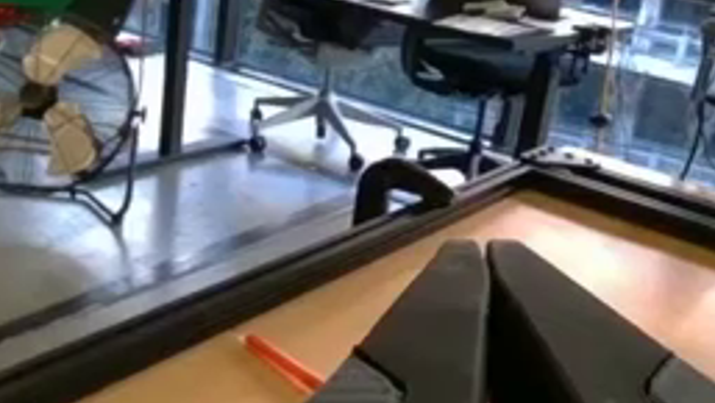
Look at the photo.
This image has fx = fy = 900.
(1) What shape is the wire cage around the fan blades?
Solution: Round, like a circle
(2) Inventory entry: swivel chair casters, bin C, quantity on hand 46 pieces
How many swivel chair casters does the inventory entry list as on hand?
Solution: The entry lists 46 pieces on hand.
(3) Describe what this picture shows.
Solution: Dark gripper fingers reach over a tan work surface with a dark raised frame and a thin red-orange object on it, with a fan, office chairs and a desk by large windows in the background.
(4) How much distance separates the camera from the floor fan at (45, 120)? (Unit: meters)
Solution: 2.67
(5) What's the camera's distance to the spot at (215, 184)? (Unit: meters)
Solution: 3.07
